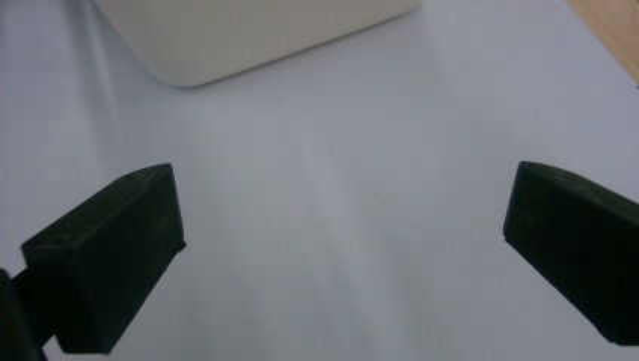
nearer the camera? the surface at x=433, y=139 or the surface at x=329, y=259
Answer: the surface at x=329, y=259
How far is the surface at x=433, y=139 from the surface at x=329, y=259?
Answer: 12.2 cm
delta depth the surface at x=400, y=53 vs the surface at x=217, y=327?
Answer: 7.5 cm
Find the depth of the surface at x=571, y=169.
Answer: 24.8 cm
Can you tell me which is farther away, the surface at x=483, y=253 or the surface at x=409, y=71?
Answer: the surface at x=409, y=71
how far between the surface at x=409, y=71 and the surface at x=217, y=327
Answer: 23.9 cm
